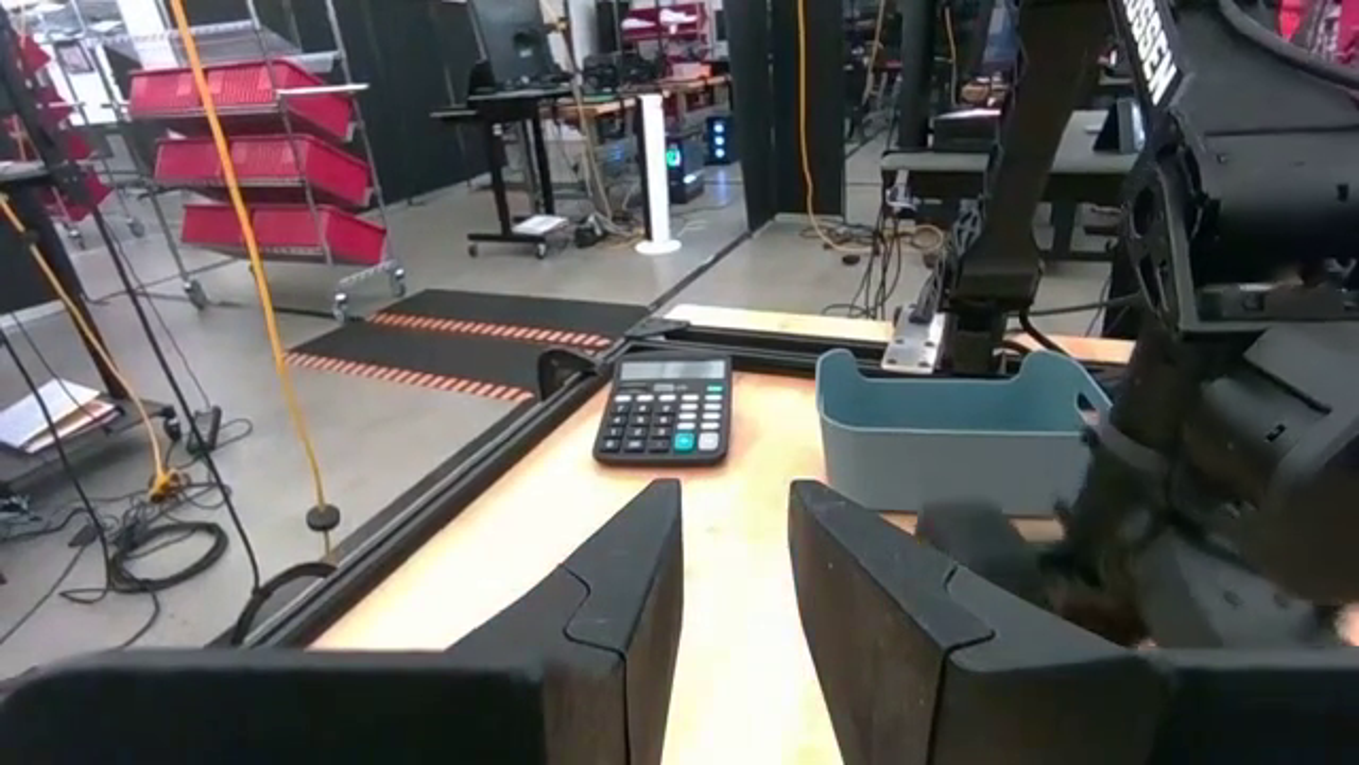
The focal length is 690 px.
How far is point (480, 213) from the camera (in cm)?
564.8
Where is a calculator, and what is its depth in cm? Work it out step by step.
Pixel: (667, 413)
Endpoints: (606, 410), (729, 410)
Size in pixels = 729 - 606 = 123 px
Physical size ~ 11.5 cm
Distance from the camera = focal length * physical size / size in pixels = 690 * 11.5 / 123 = 64.5 cm
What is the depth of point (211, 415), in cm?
273.2
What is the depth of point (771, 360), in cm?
74.6
